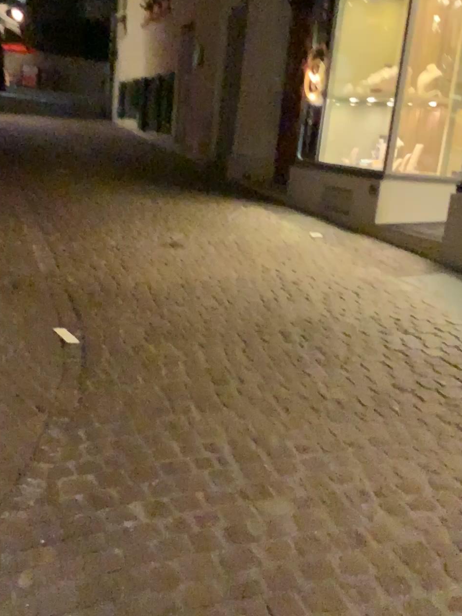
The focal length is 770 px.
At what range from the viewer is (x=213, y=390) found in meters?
3.22

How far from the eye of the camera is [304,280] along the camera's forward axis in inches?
194

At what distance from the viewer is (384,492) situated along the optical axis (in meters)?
2.50

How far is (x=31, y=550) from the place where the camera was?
2.16 metres

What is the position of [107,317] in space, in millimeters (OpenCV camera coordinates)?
(-638, 50, 3986)

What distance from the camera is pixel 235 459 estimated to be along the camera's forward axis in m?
2.68

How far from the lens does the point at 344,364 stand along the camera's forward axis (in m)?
3.56

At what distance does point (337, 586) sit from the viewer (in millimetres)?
2037

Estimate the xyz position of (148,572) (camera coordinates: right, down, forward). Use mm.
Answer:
(-223, 710, 2075)

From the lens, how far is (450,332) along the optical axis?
4.10 meters

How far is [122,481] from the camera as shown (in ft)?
8.29

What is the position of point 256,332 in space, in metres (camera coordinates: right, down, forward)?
(0.13, 0.12, 3.92)

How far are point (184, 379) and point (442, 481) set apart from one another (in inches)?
46.4

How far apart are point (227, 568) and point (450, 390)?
5.20ft
